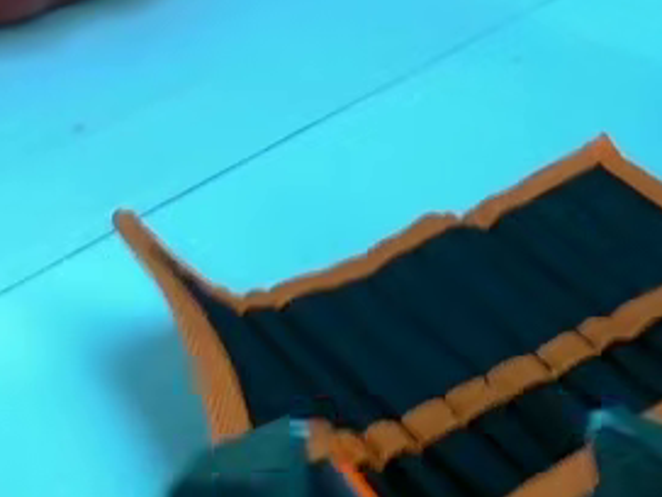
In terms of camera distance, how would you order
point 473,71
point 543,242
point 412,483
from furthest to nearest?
1. point 473,71
2. point 543,242
3. point 412,483

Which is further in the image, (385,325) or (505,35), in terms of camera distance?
(505,35)

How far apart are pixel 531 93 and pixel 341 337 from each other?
166 millimetres

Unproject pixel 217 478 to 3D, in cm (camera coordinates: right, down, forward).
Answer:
(-0.9, 1.9, 7.7)

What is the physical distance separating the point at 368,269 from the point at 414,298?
0.064ft

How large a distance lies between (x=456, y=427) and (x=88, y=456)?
9.1 centimetres

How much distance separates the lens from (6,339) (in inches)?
10.64

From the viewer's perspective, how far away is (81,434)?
24.1 centimetres

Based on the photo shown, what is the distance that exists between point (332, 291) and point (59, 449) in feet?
0.289

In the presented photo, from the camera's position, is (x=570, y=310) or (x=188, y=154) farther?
(x=188, y=154)

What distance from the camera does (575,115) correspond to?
1.204 feet

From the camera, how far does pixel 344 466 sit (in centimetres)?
21.9

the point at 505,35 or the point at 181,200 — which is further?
the point at 505,35

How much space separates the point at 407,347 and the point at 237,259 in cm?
6.9

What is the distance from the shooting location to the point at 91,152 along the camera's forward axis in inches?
13.96

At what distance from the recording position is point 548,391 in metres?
0.238

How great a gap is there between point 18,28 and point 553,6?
0.789 ft

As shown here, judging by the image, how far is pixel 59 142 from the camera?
0.360 meters

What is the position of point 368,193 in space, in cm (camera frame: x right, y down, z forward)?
(1.3, -1.8, 32.6)

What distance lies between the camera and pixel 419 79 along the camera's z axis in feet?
1.299

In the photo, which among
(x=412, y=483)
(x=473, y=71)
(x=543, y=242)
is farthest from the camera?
(x=473, y=71)

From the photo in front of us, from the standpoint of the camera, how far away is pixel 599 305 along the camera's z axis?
0.263 meters

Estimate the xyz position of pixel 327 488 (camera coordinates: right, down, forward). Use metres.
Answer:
(-0.001, 0.054, 0.211)
